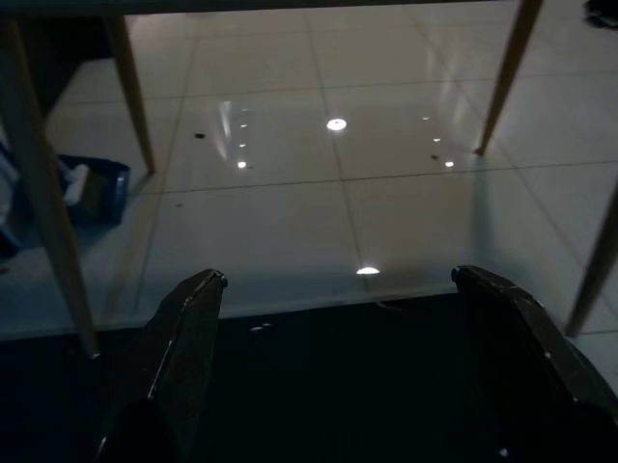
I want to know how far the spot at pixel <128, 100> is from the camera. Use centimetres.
99.2 cm.
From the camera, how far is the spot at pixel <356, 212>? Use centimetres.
112.8 cm.
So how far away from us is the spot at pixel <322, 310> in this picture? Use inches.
36.4 in.
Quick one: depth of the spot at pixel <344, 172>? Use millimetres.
1243 mm.
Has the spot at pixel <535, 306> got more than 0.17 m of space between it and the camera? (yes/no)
No.
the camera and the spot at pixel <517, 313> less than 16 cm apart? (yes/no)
Yes.
